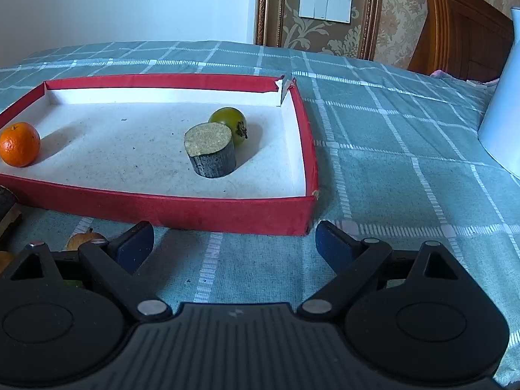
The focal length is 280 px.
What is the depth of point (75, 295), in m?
0.054
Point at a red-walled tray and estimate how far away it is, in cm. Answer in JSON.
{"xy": [111, 133], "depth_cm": 25.6}
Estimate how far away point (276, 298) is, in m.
0.135
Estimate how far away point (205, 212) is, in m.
0.155
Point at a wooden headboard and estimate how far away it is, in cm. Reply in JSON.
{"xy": [449, 41], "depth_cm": 73.1}
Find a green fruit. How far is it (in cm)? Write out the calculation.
Pixel: (228, 116)
Edge pixels: (217, 110), (247, 137)
Size in pixels = √((247 - 217)² + (137 - 110)²) = 40 px
Real size ≈ 3.4 cm
Distance = focal length × real size / size in pixels = 280 × 3.4 / 40 = 23.8 cm
